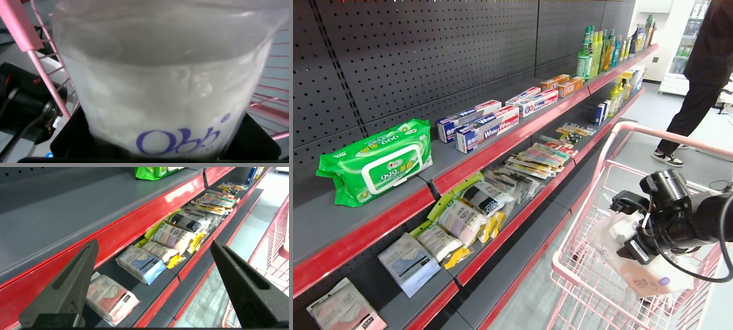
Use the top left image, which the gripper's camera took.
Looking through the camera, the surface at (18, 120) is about 67.2 cm away.
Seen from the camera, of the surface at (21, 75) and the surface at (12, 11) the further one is the surface at (21, 75).
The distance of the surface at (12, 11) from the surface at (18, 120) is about 71.4 cm.
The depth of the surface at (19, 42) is 16.1 cm.
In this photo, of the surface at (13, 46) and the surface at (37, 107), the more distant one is the surface at (37, 107).
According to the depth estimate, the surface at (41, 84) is 63.8 cm from the camera.
